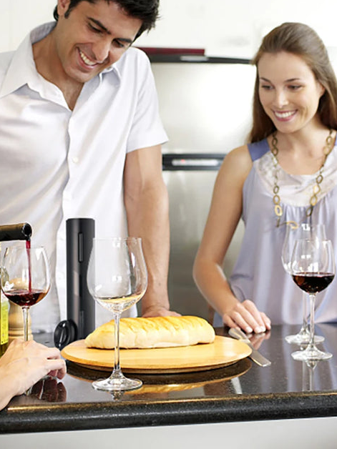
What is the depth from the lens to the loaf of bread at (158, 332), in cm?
144.8
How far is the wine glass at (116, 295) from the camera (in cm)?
123.4
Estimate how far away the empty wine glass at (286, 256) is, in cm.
159.4
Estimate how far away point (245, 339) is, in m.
1.489
